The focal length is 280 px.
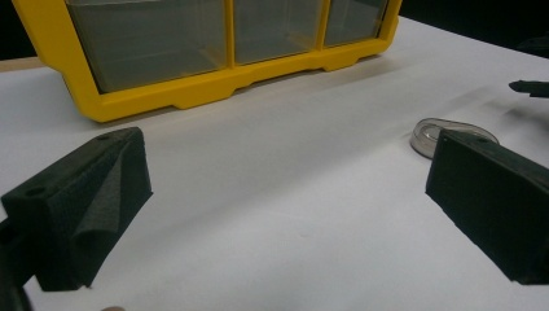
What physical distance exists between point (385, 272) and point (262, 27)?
24.1 cm

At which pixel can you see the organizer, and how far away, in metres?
[194, 91], 0.259 metres

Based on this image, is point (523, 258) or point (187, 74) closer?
point (523, 258)

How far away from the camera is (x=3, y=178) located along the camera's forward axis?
0.18 metres

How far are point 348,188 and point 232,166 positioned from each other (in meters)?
0.09

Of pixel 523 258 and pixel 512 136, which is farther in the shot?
pixel 512 136

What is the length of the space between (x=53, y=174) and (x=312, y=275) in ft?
0.41

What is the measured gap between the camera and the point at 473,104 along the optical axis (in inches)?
12.40

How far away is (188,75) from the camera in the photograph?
0.26 metres

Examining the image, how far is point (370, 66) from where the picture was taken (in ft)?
1.26

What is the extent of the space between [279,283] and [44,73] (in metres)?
0.34

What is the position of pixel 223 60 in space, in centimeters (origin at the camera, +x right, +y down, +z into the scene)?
(-5.0, -9.3, 27.3)

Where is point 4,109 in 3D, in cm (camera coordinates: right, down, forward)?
(-23.7, -4.1, 24.5)

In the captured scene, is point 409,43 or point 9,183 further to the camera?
point 409,43

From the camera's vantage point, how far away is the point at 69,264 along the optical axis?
58mm

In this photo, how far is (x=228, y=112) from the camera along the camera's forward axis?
268 mm

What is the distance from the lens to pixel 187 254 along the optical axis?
15.1 cm

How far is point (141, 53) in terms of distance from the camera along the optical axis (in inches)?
8.88

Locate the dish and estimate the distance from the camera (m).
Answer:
[430, 132], 0.231 m
